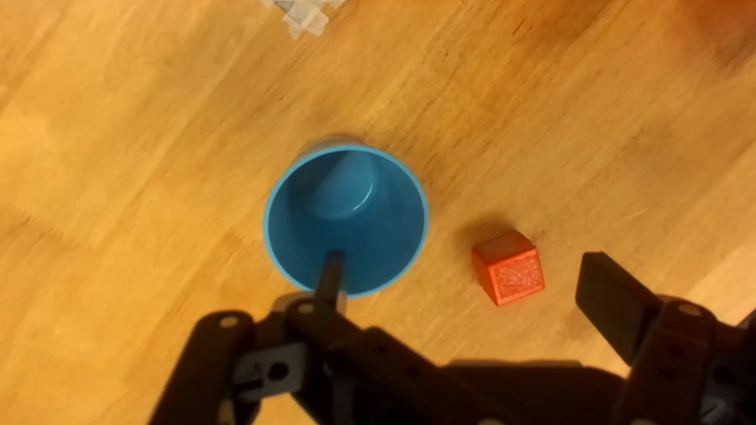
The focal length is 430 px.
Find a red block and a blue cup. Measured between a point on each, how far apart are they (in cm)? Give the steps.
Red block: at (505, 257), depth: about 29.2 cm
Blue cup: at (347, 204), depth: about 28.5 cm
Gap across the image: about 11.2 cm
Depth gap = 29.2 - 28.5 = 0.7 cm
Total distance = sqrt(gap across the image^2 + depth gap^2) = sqrt(11.2^2 + 0.7^2) = 11.2 cm
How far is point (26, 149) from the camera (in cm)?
24.6
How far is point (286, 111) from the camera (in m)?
0.26
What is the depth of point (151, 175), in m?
0.26
